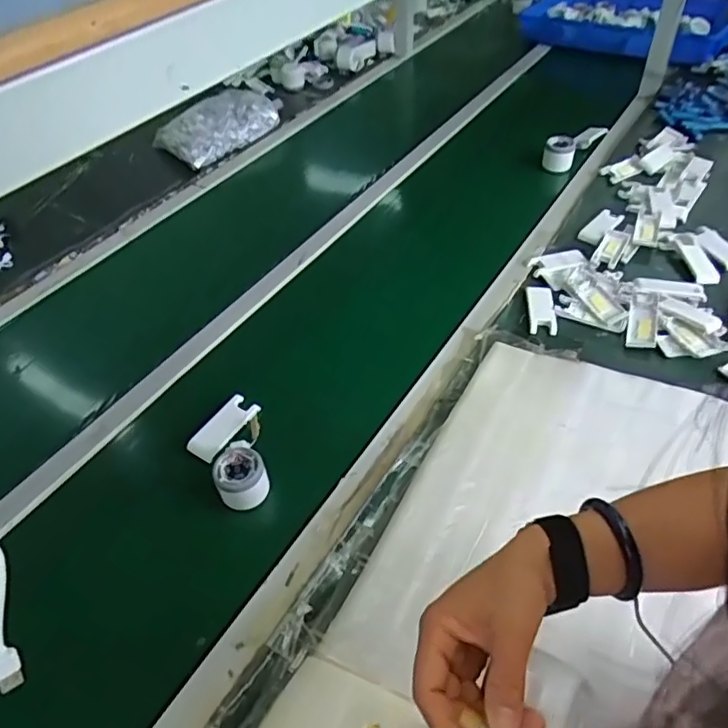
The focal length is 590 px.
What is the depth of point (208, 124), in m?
1.31
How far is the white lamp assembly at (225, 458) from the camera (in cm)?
73.8
